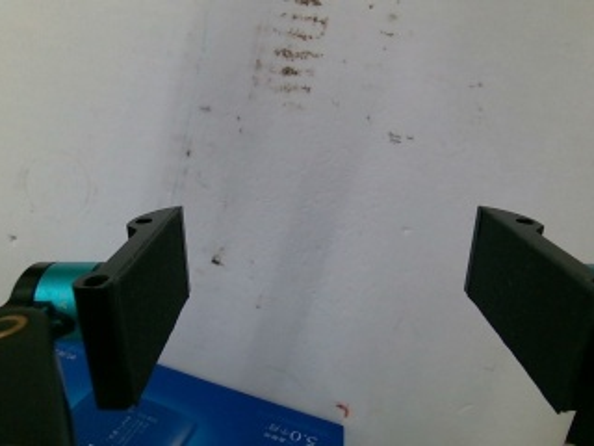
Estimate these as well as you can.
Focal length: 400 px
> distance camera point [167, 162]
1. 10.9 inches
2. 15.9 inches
1
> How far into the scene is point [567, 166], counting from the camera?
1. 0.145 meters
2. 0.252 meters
2
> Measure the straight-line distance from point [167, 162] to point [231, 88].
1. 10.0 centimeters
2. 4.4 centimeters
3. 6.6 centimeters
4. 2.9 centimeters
3
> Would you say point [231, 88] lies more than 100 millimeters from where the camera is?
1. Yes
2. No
1
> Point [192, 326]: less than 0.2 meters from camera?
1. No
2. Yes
1
